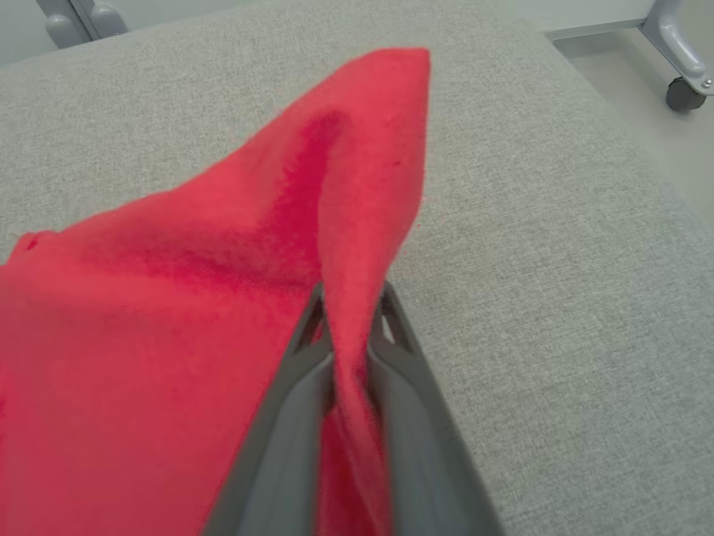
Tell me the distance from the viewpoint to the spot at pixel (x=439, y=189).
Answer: approximately 0.235 m
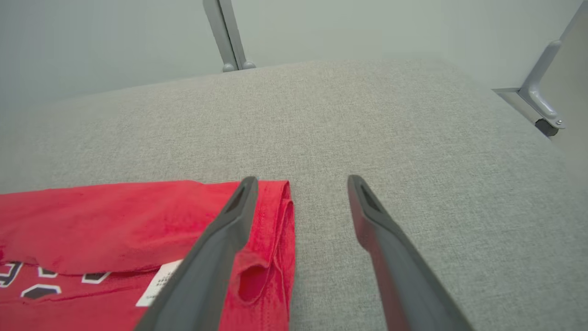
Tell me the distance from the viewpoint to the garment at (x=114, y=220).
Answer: approximately 0.190 m
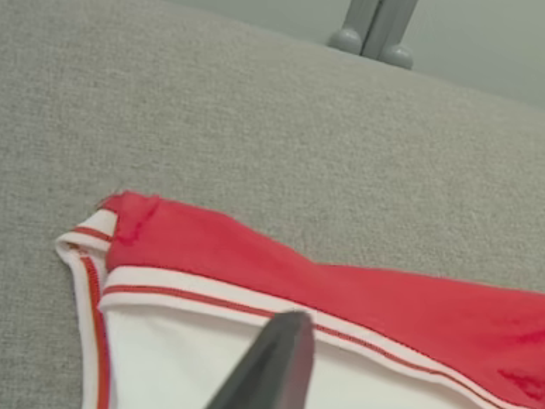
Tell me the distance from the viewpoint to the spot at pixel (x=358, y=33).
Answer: approximately 0.860 m
